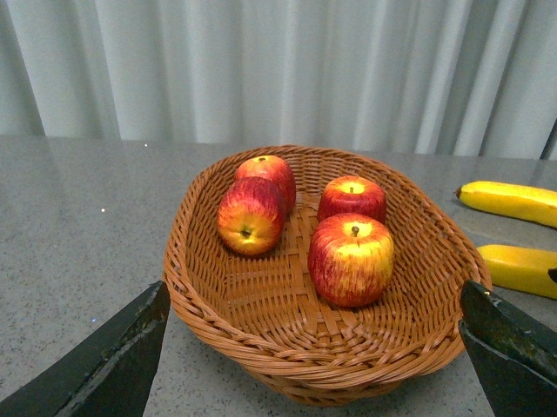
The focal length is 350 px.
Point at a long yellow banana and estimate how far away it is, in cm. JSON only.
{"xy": [519, 201], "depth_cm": 43.4}
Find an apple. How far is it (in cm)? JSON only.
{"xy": [351, 255], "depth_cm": 25.1}
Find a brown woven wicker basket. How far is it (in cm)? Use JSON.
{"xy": [283, 330], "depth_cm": 25.9}
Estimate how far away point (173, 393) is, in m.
0.226
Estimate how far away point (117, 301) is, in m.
0.296
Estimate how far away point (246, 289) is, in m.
0.297
